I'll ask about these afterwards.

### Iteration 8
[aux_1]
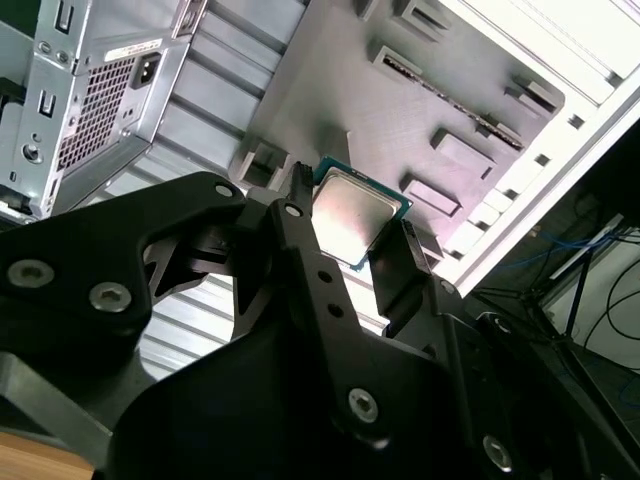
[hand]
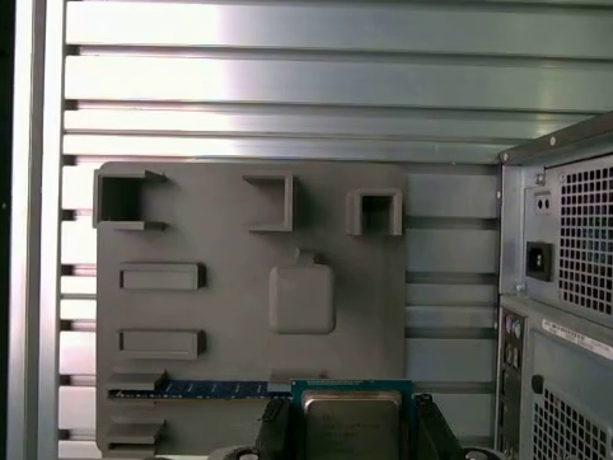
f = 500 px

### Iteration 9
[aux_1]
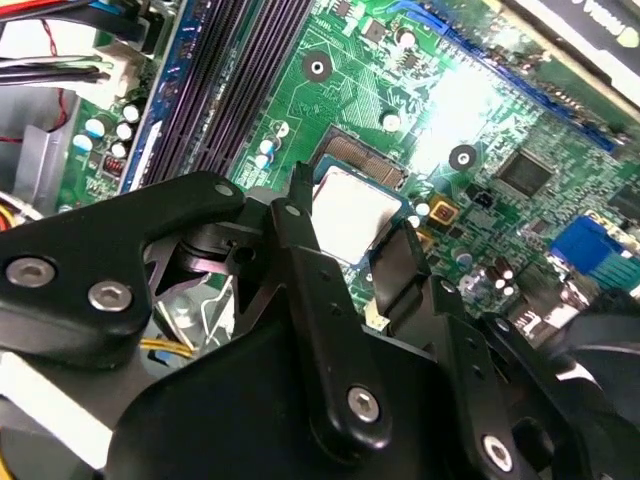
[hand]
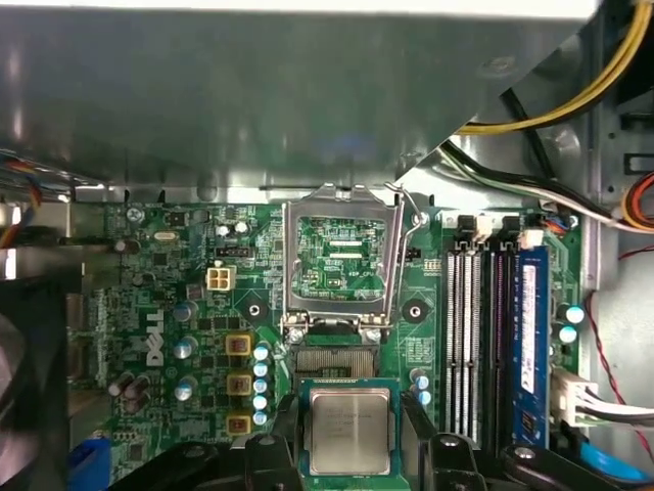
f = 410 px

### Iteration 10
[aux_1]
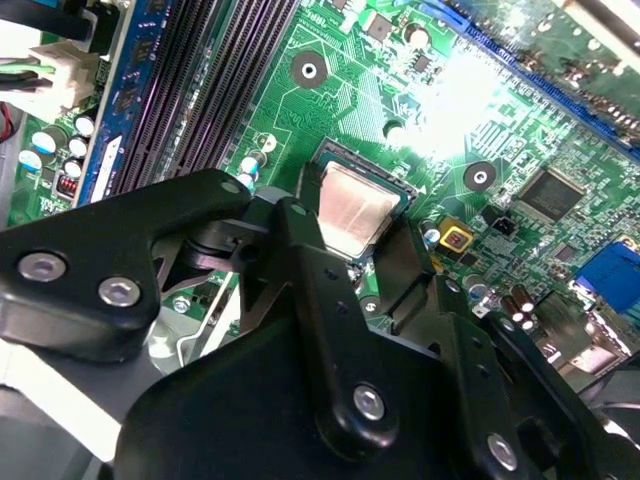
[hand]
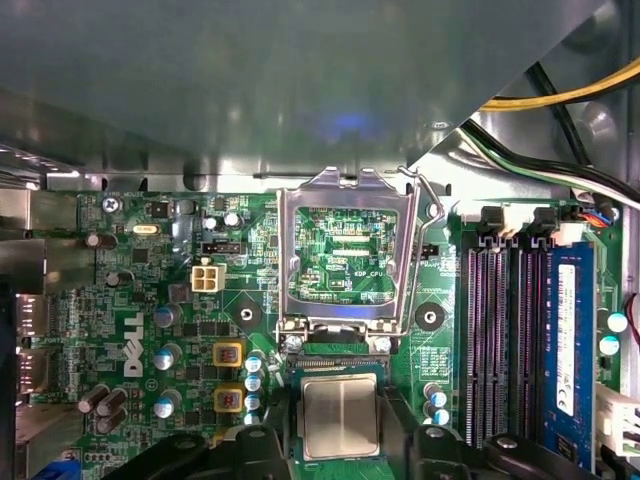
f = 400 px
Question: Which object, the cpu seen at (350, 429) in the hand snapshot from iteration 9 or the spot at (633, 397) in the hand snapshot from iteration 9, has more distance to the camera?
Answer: spot at (633, 397) in the hand snapshot from iteration 9

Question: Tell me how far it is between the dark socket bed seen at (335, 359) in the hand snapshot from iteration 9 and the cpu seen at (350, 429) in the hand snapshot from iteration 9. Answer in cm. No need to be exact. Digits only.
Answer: 4

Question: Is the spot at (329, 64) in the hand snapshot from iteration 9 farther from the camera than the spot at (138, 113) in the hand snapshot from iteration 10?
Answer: no

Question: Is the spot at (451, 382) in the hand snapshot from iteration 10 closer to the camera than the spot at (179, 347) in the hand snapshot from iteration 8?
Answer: yes

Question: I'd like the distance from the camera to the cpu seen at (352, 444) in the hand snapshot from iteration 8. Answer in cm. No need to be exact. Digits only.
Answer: 15

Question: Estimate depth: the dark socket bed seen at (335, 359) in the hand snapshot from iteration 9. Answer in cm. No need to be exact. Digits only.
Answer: 19

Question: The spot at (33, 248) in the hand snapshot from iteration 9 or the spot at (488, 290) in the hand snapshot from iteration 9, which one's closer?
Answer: spot at (33, 248) in the hand snapshot from iteration 9

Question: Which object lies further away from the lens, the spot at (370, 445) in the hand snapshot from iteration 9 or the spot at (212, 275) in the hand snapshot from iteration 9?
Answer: spot at (212, 275) in the hand snapshot from iteration 9

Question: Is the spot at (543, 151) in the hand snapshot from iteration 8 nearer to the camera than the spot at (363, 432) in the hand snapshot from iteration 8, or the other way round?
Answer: spot at (363, 432) in the hand snapshot from iteration 8

